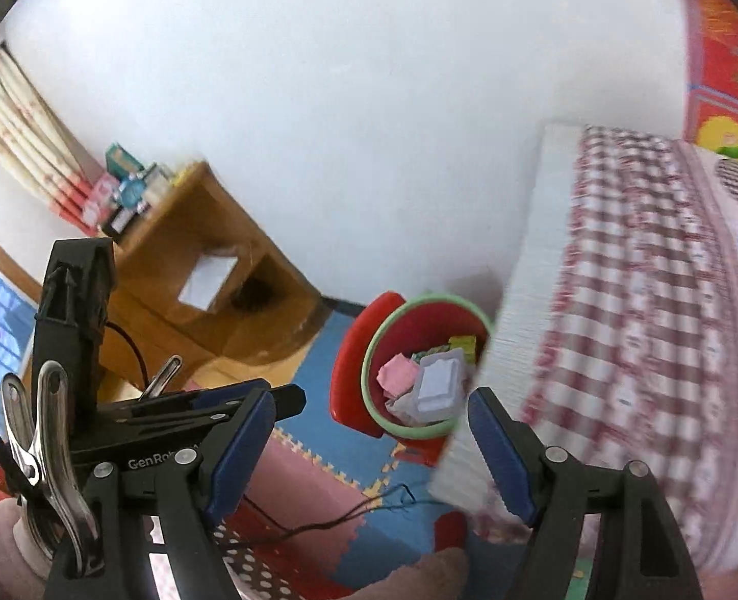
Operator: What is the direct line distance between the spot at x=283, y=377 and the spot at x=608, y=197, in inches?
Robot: 50.3 in
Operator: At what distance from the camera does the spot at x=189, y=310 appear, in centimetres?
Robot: 105.1 cm
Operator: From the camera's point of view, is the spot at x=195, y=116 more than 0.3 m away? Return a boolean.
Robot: True
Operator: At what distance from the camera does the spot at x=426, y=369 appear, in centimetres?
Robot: 48.4 cm
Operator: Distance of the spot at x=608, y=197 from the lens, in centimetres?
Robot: 20.0 cm
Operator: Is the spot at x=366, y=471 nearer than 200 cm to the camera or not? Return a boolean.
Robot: True
